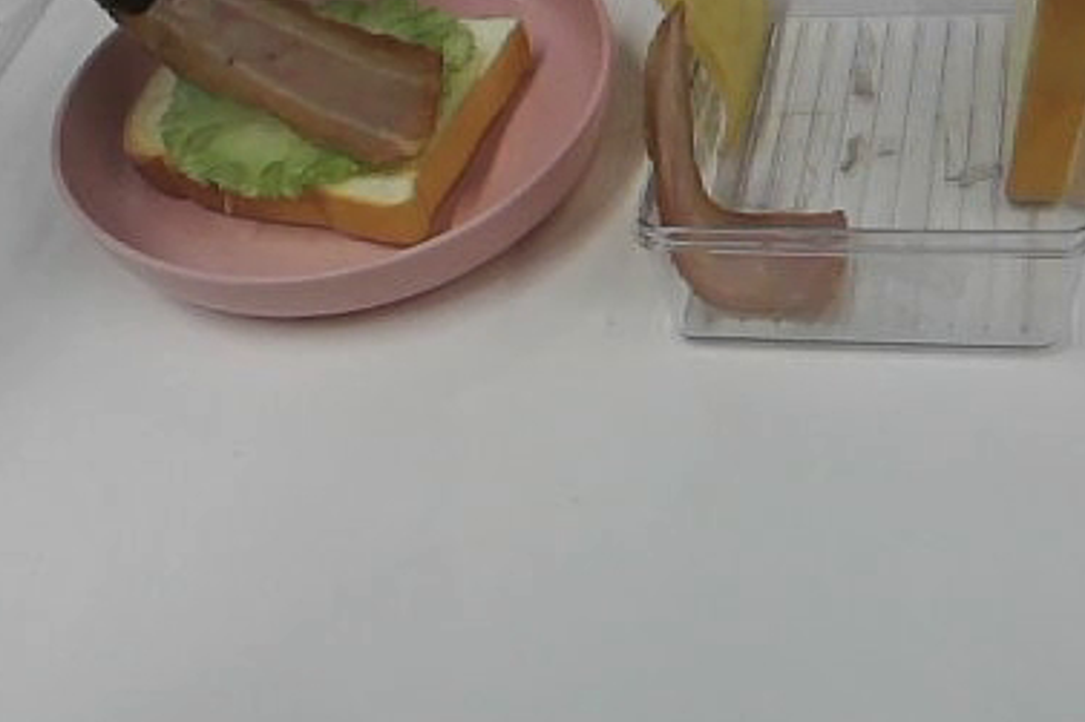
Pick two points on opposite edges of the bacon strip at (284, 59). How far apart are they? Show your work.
Real size ≈ 3.8 cm
Edges: (260, 108), (310, 8)
Size in pixels = √((310 - 260)² + (108 - 8)²) = 112 px
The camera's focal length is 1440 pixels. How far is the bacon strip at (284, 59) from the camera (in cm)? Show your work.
Depth = focal length × real size / size in pixels = 1440 × 3.8 / 112 = 48.9 cm
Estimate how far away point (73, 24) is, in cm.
61.7
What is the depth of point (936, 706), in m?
0.37
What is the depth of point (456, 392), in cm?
46.1
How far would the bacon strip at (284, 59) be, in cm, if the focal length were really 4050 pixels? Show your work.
Depth = focal length × real size / size in pixels = 4050 × 3.8 / 112 = 137.4 cm
